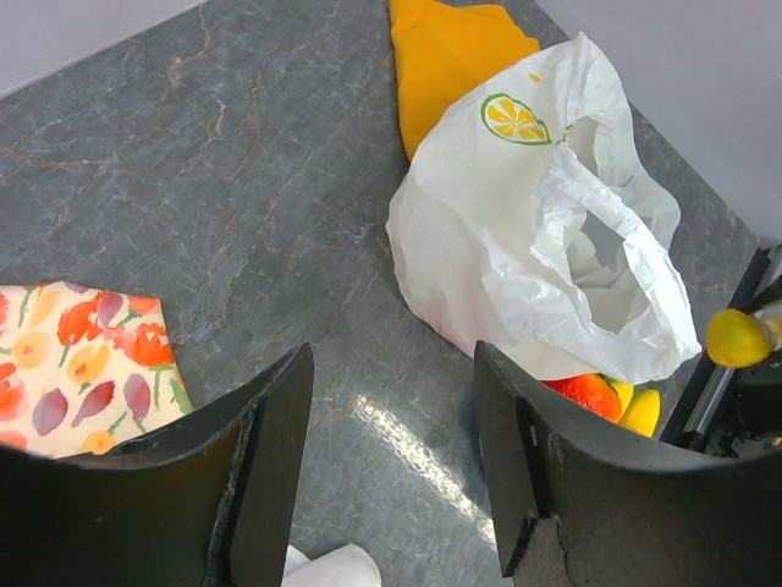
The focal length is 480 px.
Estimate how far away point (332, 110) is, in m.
0.527
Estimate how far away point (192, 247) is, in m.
0.437
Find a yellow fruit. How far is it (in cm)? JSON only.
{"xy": [642, 415], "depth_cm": 45.9}
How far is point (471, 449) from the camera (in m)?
0.469
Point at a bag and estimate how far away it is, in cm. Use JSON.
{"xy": [530, 226], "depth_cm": 29.9}
